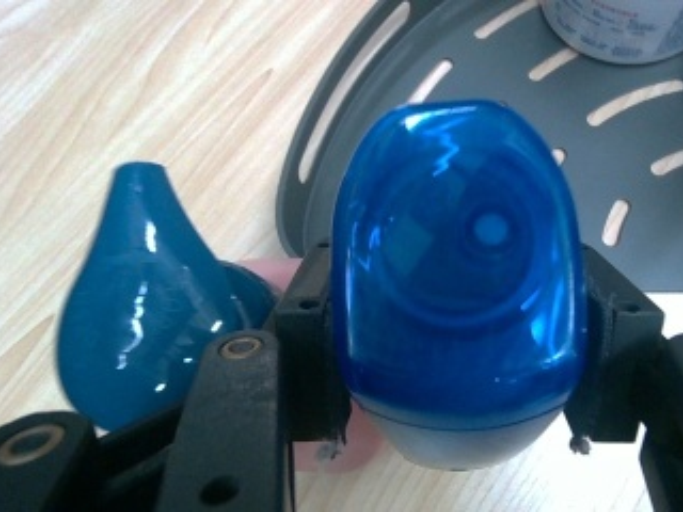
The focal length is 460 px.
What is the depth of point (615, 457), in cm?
19.7
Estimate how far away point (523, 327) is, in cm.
7.5
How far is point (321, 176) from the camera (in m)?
0.240
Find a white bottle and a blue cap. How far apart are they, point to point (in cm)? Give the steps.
White bottle: pixel (620, 30), depth ≈ 22.2 cm
Blue cap: pixel (459, 282), depth ≈ 7.6 cm
Gap in the image plane ≈ 14.8 cm
Depth gap = 22.2 - 7.6 = 14.6 cm
Total distance = √(gap in the image plane² + depth gap²) = √(14.8² + 14.6²) = 20.8 cm
